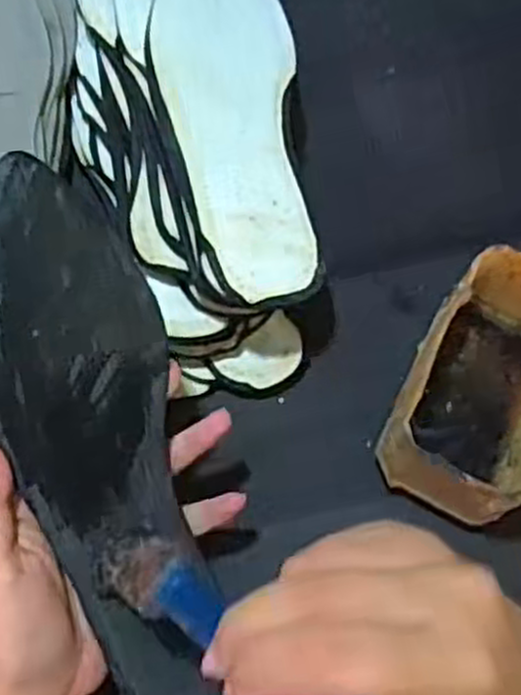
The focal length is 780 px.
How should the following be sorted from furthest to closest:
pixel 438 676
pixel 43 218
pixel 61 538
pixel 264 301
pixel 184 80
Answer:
pixel 184 80 > pixel 264 301 > pixel 61 538 > pixel 43 218 > pixel 438 676

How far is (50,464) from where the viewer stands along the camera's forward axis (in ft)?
1.067

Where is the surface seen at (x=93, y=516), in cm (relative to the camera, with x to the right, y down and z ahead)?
(-7.2, 7.2, 33.6)

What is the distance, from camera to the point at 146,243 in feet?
1.329

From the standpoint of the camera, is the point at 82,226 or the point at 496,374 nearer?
the point at 82,226

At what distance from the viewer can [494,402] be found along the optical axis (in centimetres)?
45.1

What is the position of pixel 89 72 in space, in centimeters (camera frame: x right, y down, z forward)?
(-10.6, -17.0, 46.4)

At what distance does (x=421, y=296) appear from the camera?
474 mm

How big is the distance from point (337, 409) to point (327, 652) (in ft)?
0.809

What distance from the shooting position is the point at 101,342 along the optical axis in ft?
1.053

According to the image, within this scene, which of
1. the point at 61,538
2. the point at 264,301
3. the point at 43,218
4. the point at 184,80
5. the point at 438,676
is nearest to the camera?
the point at 438,676

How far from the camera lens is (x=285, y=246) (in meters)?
0.396

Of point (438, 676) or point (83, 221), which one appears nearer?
point (438, 676)

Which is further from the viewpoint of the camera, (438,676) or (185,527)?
(185,527)

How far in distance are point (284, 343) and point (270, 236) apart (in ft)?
0.226

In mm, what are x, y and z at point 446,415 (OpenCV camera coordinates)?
(101, 36, 442)

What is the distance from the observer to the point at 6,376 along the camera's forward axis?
308 mm

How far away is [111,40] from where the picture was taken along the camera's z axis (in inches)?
17.52

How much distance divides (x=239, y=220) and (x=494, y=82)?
0.261 metres

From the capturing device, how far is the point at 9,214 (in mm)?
295

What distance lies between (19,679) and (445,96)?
0.452m

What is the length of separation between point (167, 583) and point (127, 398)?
77 millimetres

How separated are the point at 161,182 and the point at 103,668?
237 millimetres
